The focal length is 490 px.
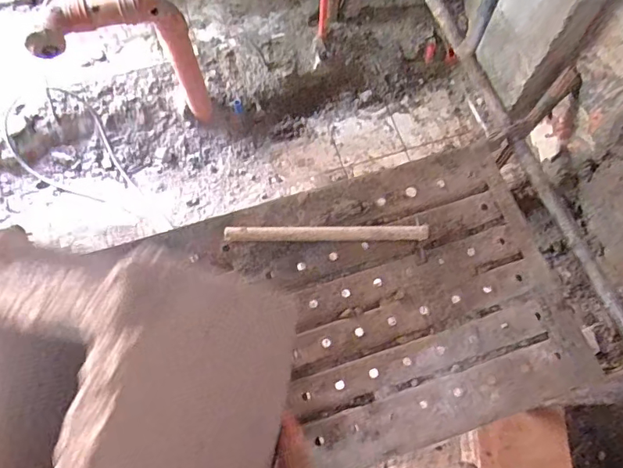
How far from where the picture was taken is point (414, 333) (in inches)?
27.86

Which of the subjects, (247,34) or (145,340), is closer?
(145,340)

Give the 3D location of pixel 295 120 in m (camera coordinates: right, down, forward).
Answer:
(-0.049, -0.342, 1.494)

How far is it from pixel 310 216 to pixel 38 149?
1.011 metres

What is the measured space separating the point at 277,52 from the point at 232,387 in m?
1.336

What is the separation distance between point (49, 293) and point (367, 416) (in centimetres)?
55.4

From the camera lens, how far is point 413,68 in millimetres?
1525

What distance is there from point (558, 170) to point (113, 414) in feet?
4.801

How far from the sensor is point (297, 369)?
698 mm

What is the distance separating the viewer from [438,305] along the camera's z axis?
70.9 cm

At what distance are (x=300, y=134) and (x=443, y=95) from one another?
465mm

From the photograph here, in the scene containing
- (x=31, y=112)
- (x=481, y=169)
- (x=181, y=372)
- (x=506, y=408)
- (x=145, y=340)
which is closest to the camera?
(x=145, y=340)

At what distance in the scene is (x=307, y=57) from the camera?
1.457 metres

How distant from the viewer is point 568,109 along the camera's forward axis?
126.1cm

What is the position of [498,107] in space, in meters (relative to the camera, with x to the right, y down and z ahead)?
(0.316, -0.214, 0.826)

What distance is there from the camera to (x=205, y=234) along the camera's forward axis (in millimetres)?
742

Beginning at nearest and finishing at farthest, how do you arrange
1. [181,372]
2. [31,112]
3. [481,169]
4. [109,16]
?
[181,372] < [481,169] < [109,16] < [31,112]

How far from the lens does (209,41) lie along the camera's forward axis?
146.0cm

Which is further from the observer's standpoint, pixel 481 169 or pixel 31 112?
pixel 31 112

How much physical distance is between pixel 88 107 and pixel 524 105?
1204 millimetres

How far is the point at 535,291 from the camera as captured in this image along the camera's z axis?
2.357 ft

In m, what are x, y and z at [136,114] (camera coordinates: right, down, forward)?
(-0.501, -0.341, 1.425)

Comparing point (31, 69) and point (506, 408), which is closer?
point (506, 408)
